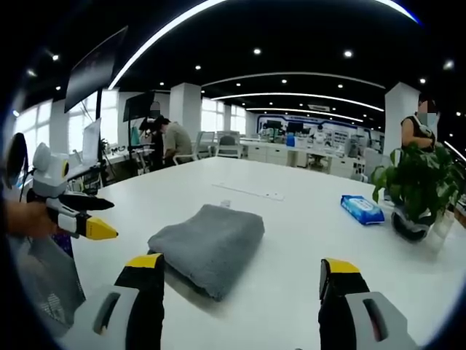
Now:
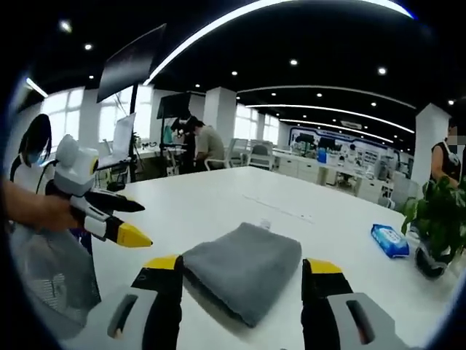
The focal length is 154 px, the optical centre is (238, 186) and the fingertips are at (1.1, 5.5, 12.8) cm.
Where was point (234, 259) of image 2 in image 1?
[197, 237]
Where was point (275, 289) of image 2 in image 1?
[240, 262]
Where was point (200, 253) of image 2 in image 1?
[165, 236]
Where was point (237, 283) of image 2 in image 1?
[200, 258]
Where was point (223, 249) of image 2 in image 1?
[187, 229]
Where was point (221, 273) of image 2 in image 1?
[185, 251]
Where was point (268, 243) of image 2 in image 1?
[229, 220]
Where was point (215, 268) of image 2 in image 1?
[178, 247]
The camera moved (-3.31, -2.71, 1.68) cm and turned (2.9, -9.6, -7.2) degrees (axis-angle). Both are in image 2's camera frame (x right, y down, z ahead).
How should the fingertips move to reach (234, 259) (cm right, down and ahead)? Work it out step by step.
Match in image 1: (197, 237)
Lens distortion: too large to triangulate
Depth ≈ 23.4 cm
Right of the camera ≈ -0.8 cm
Down from the camera ≈ 12.0 cm
From the fingertips = (right, down, depth) - fingertips = (-0.8, 12.0, 23.4) - (1.1, 5.5, 12.8) = (-1.9, 6.5, 10.6) cm
Between the fingers? no
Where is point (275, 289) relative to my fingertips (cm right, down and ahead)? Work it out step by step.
Match in image 1: (240, 262)
Lens distortion: too large to triangulate
Depth ≈ 19.7 cm
Right of the camera ≈ 5.7 cm
Down from the camera ≈ 16.0 cm
From the fingertips = (right, down, depth) - fingertips = (5.7, 16.0, 19.7) - (1.1, 5.5, 12.8) = (4.6, 10.5, 6.9) cm
Between the fingers? no
